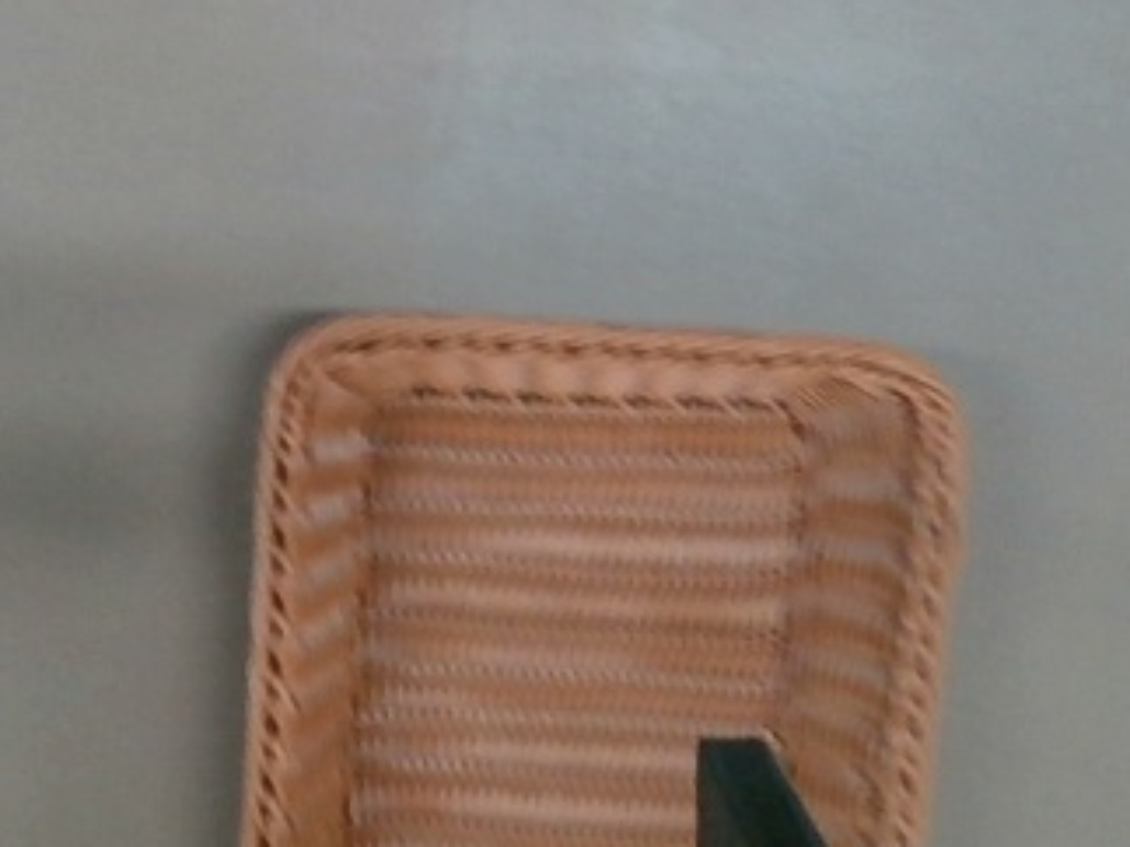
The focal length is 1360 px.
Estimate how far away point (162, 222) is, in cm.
52.6
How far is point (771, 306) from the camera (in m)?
0.53
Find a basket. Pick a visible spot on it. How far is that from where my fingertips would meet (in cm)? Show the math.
Where the fingertips would meet: at (300, 768), depth ≈ 16.4 cm
Basket: at (565, 551), depth ≈ 53.3 cm
Forward = object depth - fingertip depth = 53.3 - 16.4 = 36.9 cm
Right of the fingertips ≈ 8.0 cm
Down from the fingertips ≈ 4.9 cm
Total distance = √(forward² + right² + down²) = √(36.9² + 8.0² + 4.9²) = 38.1 cm
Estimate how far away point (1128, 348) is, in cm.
52.9
